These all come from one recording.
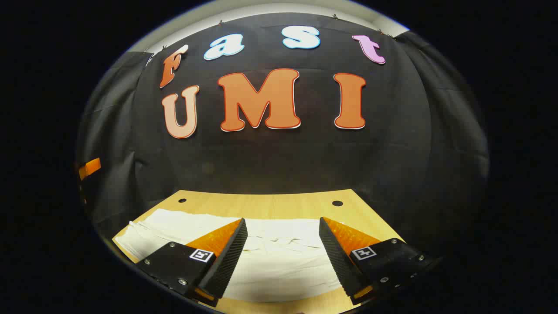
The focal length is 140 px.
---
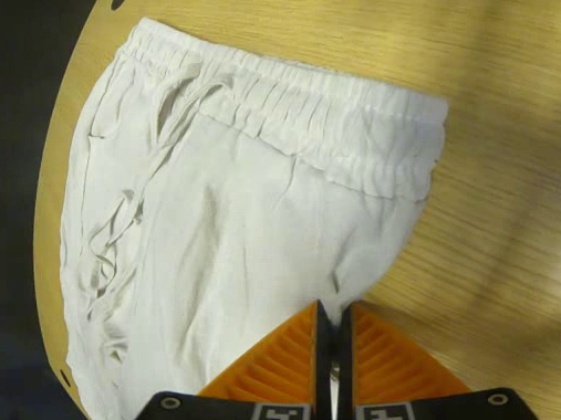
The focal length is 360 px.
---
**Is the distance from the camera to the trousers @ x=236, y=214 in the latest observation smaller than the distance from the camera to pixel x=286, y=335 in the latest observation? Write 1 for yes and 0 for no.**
0

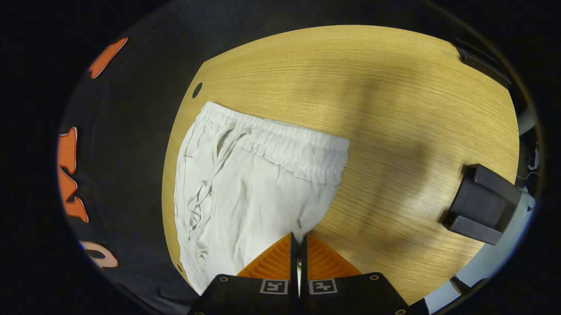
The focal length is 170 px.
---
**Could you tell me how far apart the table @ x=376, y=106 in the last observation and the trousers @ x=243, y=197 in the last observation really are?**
approx. 17.7 cm

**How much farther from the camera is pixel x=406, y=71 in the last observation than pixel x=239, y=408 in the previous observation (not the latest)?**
2.7 cm

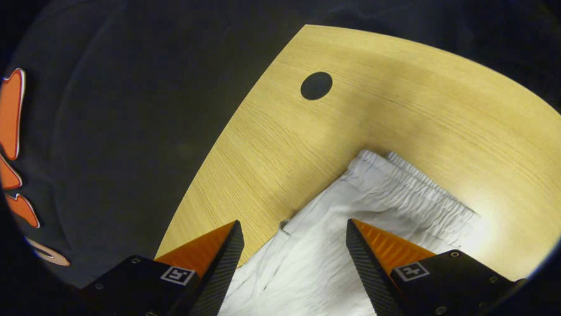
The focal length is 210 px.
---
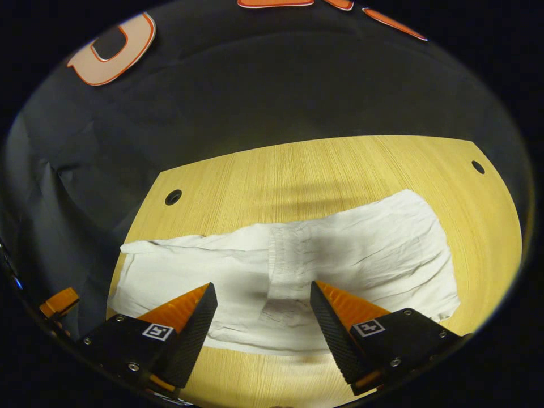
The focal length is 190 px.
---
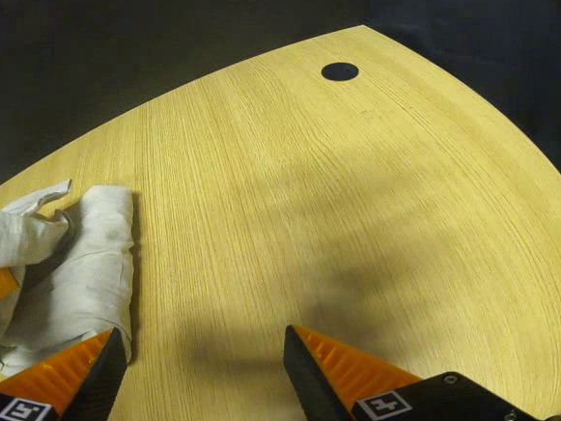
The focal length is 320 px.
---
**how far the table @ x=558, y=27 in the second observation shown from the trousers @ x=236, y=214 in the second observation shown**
approx. 17.7 cm

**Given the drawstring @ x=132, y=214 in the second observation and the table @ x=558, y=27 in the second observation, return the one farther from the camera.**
the drawstring

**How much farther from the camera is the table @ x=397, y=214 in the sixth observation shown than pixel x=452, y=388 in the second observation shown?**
20.2 cm

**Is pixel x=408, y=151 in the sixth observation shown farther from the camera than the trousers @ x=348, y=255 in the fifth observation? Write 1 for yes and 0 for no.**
1

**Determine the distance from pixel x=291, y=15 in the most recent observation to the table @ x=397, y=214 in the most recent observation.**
approx. 38.7 cm

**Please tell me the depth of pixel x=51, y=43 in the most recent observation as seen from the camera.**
approx. 29.2 cm

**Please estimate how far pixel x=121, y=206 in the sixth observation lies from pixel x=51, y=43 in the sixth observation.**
approx. 30.6 cm

